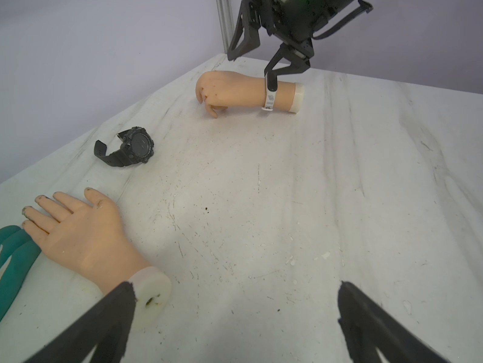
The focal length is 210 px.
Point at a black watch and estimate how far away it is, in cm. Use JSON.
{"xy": [136, 151], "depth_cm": 33.9}
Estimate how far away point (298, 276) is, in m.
0.21
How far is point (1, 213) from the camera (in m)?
0.33
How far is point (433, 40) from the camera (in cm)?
40.1
